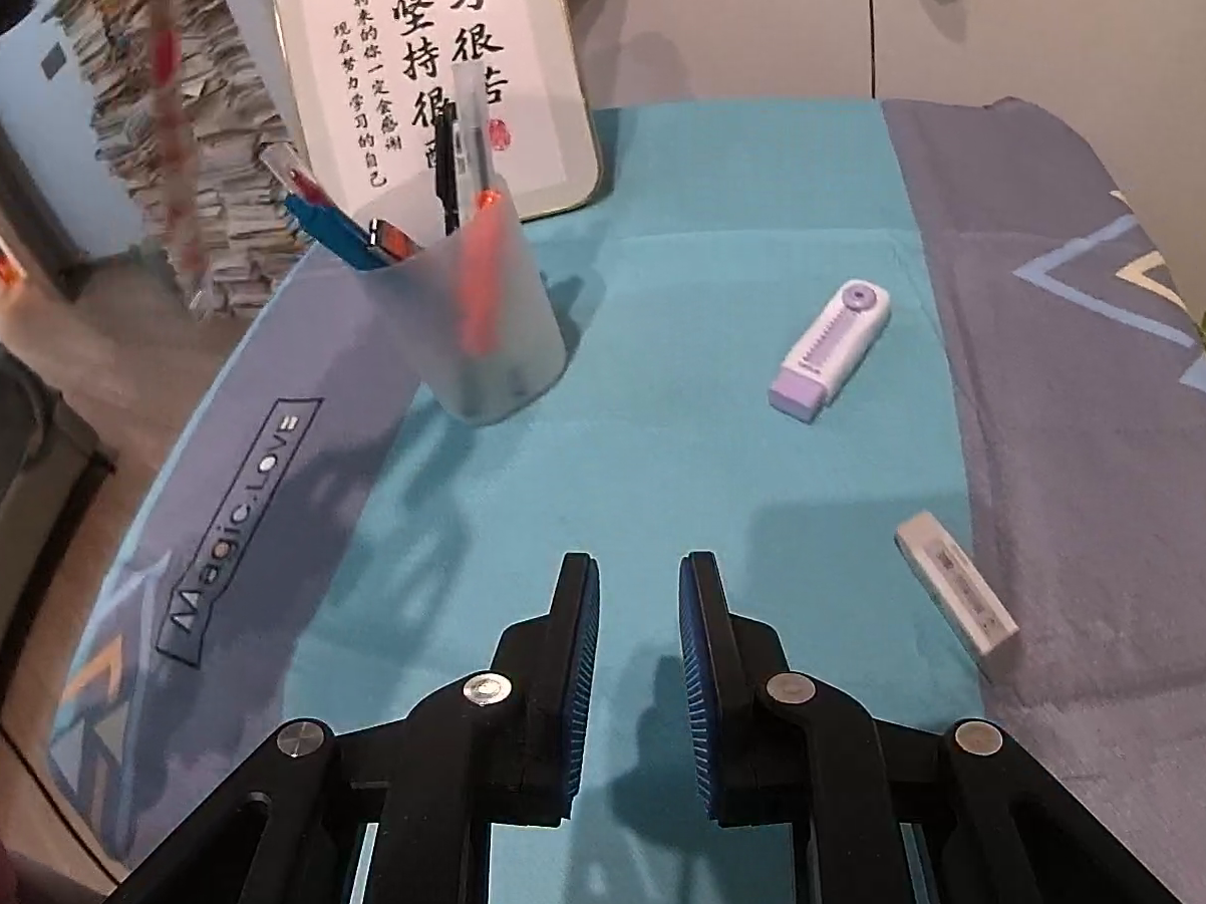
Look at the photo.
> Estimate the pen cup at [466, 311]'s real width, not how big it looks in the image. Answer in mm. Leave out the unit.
65
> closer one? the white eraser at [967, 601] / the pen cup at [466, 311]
white eraser
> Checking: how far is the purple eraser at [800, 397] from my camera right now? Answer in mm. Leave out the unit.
234
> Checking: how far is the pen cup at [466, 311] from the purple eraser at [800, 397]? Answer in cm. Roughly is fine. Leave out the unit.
13
